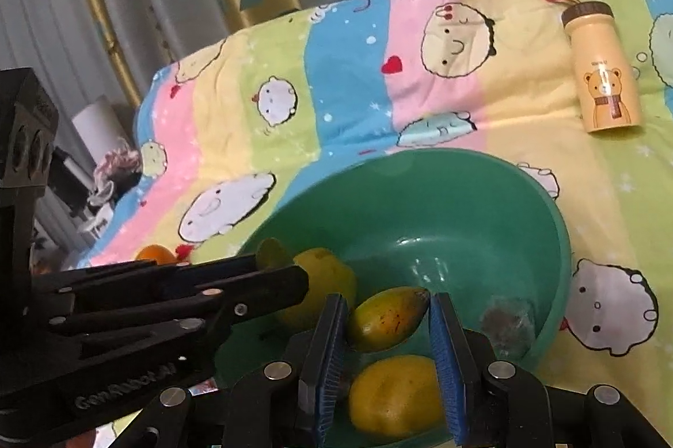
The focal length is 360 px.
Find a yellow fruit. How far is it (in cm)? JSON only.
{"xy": [391, 316], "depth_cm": 11.2}
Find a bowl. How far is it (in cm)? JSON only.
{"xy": [464, 225], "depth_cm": 25.5}
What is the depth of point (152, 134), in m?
0.59
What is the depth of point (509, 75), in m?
0.38
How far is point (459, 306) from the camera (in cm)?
23.1
